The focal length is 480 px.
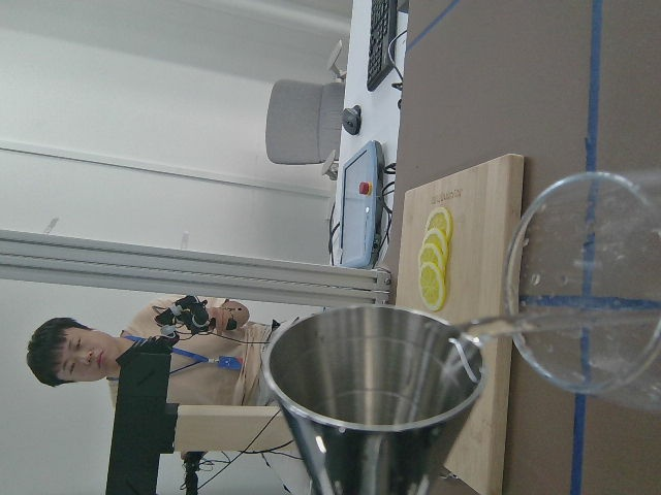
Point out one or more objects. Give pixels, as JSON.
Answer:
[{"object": "glass", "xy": [589, 300]}]

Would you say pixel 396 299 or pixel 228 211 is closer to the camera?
pixel 396 299

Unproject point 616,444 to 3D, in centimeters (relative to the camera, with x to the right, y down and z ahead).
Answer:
(20.3, 13.9, 34.0)

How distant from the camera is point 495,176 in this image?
486 mm

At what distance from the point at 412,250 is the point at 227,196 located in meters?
2.110

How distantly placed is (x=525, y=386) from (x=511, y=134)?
25.1cm

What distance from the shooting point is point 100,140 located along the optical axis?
8.071 ft

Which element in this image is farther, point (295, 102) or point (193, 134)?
point (193, 134)

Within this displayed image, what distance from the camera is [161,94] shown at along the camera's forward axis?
2.571 meters

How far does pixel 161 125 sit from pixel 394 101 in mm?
1820

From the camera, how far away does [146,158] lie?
2.517 metres

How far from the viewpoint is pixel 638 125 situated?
352 mm

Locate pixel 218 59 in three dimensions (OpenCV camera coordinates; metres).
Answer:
(-0.628, -1.066, 2.677)

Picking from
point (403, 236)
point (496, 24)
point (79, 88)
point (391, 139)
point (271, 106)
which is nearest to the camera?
point (496, 24)

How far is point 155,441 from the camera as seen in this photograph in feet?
3.981

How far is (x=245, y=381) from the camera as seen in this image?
173.0 cm

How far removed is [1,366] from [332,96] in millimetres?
2029

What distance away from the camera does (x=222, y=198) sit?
2.619m
